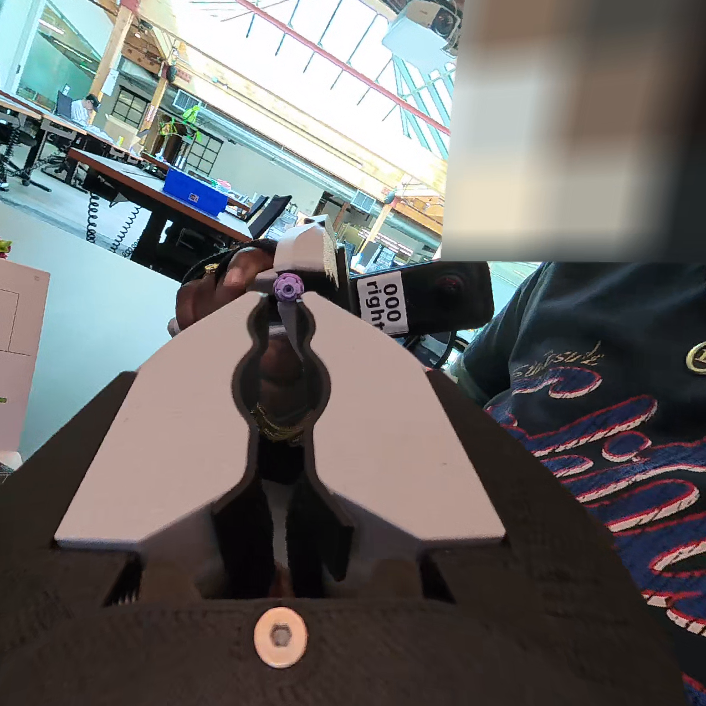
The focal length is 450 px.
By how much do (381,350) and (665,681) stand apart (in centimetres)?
6.5

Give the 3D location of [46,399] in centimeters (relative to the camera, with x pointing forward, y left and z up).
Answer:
(25.1, 19.1, -2.9)

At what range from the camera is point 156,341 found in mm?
429

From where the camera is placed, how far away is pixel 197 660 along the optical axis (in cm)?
4.7

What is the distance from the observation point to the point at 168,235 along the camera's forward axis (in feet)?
6.995

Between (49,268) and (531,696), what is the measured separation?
55.5 cm

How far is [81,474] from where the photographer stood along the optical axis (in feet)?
0.221

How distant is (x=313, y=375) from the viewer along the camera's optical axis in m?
0.100

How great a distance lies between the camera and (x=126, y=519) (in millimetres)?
62

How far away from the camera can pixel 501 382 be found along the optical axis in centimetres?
38.1

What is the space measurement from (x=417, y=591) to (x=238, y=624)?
2.3 cm

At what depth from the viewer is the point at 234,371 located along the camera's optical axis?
0.092 metres

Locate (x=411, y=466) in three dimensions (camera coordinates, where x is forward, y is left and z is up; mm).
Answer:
(77, -9, -18)

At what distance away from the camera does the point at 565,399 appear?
0.271 meters

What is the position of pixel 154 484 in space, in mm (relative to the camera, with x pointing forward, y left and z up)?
(68, 32, -21)
